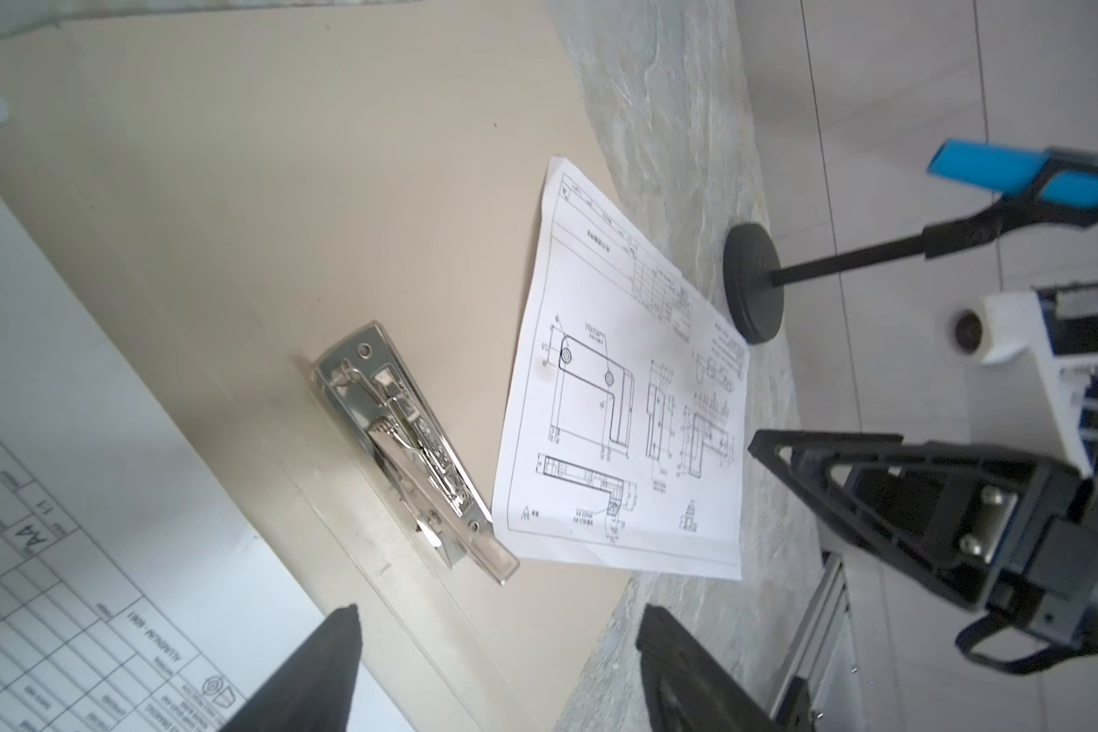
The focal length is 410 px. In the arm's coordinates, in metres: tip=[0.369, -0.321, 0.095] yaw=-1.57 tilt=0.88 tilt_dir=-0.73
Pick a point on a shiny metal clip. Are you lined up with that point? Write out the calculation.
Shiny metal clip: pixel (415, 458)
Spot straight below the gripper: (364, 559)
Offset right in the image ≈ 0.019 m
Offset up in the image ≈ 0.035 m
Image right, in the arm's axes = (cos(yaw), sin(yaw)) = (cos(-1.57), sin(-1.57)) = (0.001, -1.000)
Image up, in the arm's axes = (-sin(yaw), cos(yaw)) = (1.000, 0.001)
Move = offset right × image right + offset up × image up = 0.019 × (0.001, -1.000) + 0.035 × (1.000, 0.001) = (0.035, -0.019) m
Goal = tip + move = (0.369, -0.321) + (0.035, -0.019) = (0.404, -0.340) m
Length of the move = √(0.035² + (-0.019)²) = 0.040 m
Lined up (within 0.02 m)? 0.040 ≥ 0.02, so no
